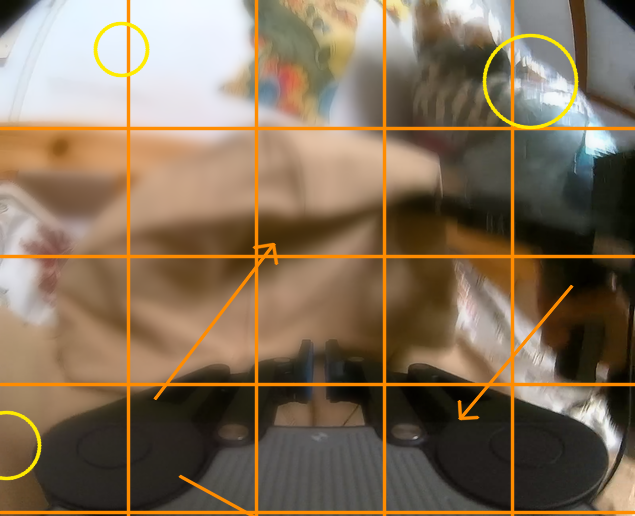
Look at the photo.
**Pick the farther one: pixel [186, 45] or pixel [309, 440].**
pixel [186, 45]

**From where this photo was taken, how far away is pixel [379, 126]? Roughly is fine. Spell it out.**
twenty-four inches

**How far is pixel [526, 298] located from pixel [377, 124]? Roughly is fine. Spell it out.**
nineteen inches

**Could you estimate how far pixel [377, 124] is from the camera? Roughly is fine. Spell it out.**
twenty-four inches

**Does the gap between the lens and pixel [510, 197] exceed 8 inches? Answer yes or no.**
yes

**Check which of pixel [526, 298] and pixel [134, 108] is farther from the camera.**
pixel [526, 298]

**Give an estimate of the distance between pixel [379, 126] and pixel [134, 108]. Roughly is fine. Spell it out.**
twenty-one inches

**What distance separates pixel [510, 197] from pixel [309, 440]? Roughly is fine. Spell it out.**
twenty-two inches

